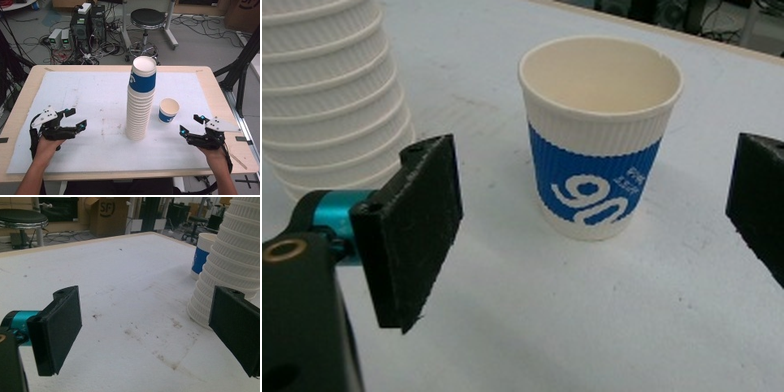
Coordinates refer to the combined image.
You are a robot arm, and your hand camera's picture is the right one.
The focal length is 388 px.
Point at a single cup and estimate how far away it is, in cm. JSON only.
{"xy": [600, 135], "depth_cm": 15.9}
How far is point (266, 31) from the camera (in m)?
0.149
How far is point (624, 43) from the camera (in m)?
0.201
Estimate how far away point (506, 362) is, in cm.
16.8
